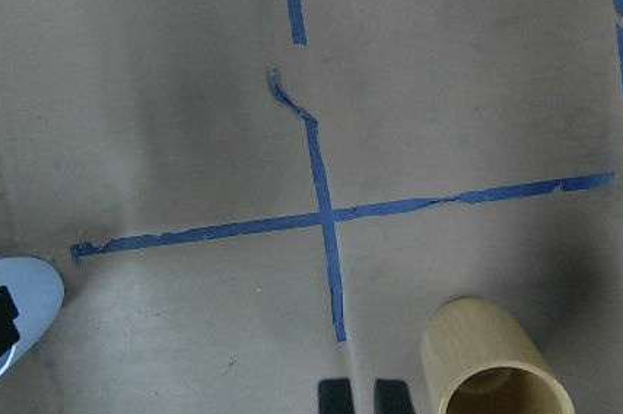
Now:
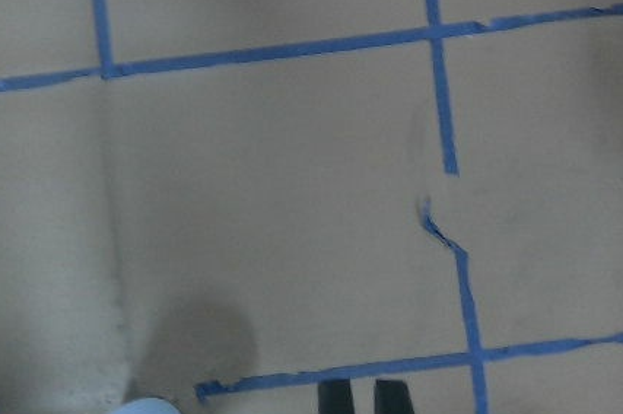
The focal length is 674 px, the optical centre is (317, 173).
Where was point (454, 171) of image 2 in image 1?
[302, 41]
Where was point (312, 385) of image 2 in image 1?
[177, 246]
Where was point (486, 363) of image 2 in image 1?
[336, 223]
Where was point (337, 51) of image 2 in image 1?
out of view
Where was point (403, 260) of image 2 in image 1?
[256, 127]
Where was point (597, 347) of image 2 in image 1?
[444, 207]
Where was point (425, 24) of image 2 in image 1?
out of view
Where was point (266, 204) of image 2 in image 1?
[126, 77]
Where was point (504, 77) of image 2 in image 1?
out of view
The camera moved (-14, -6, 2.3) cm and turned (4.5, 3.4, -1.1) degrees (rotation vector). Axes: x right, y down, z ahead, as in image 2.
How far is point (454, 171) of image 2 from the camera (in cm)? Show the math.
Same point in image 1: (302, 41)
Lens distortion: small
Corrected for the turn = (302, 41) rotated by (-4.5, -3.4, 1.1) degrees = (264, 94)
Disparity in x = 264 - 454 = -190 px
Pixels from centre = 264 - 317 = -53 px
Depth = (focal length * move right - pixels from centre * move ahead) / disparity = (674 * (-14) - (-53) * 2.3) / (-190) = (-9436 - (-121.9)) / (-190) = -9314.1 / (-190) = 49.0 cm
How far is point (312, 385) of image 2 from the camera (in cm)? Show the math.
Same point in image 1: (177, 246)
Lens distortion: small
Corrected for the turn = (177, 246) rotated by (-4.5, -3.4, 1.1) degrees = (131, 298)
Disparity in x = 131 - 312 = -181 px
Pixels from centre = 131 - 317 = -186 px
Depth = (focal length * move right - pixels from centre * move ahead) / disparity = (674 * (-14) - (-186) * 2.3) / (-181) = (-9436 - (-427.8)) / (-181) = -9008.2 / (-181) = 49.8 cm
